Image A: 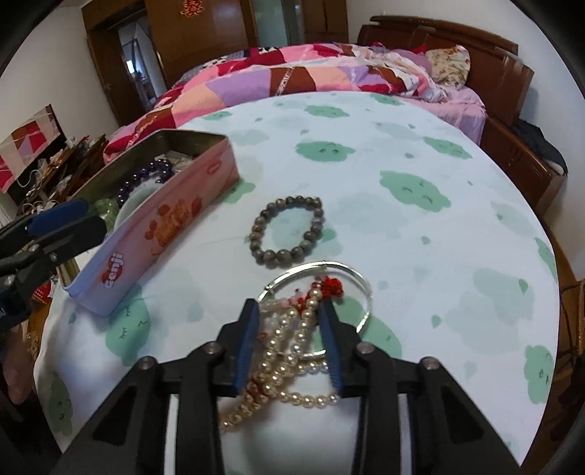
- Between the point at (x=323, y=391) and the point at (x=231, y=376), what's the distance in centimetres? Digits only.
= 6.0
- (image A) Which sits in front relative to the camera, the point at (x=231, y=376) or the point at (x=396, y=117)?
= point at (x=231, y=376)
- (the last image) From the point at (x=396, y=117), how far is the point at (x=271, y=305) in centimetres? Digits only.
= 31.4
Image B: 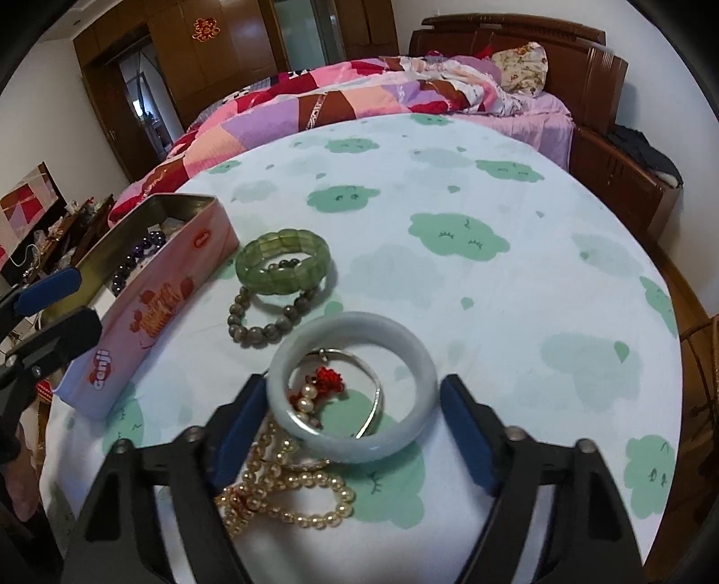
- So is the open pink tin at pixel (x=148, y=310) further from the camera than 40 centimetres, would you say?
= no
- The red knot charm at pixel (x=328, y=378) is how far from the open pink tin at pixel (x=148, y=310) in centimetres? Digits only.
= 13.6
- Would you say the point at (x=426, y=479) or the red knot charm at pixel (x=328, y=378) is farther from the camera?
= red knot charm at pixel (x=328, y=378)
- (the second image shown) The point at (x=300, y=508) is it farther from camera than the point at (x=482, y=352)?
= no
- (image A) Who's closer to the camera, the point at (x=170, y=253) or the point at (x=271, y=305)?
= point at (x=271, y=305)
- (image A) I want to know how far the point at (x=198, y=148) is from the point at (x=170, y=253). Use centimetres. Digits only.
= 13.6
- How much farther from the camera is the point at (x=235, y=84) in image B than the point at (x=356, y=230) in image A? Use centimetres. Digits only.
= 186.7
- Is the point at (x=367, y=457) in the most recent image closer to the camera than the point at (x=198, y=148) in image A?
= yes
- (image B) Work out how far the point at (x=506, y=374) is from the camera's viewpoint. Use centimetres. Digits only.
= 11.2
